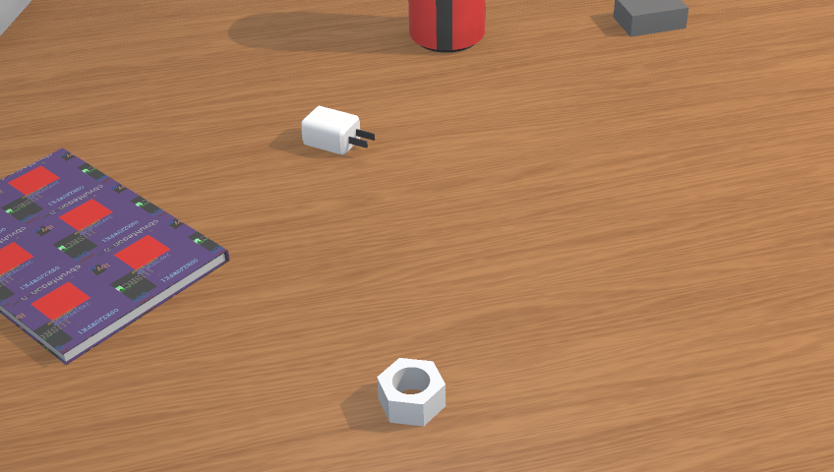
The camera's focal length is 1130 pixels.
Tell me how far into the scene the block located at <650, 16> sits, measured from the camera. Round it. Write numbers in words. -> one hundred ten centimetres
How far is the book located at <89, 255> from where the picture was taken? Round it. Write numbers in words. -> eighty-five centimetres
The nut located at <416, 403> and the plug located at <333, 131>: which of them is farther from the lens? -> the plug
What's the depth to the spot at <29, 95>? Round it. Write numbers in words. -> one hundred five centimetres
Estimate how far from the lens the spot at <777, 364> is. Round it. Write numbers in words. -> seventy-five centimetres
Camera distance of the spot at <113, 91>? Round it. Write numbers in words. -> one hundred five centimetres
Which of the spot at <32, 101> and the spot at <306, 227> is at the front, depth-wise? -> the spot at <306, 227>
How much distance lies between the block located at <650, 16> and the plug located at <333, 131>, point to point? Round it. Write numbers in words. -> thirty-six centimetres
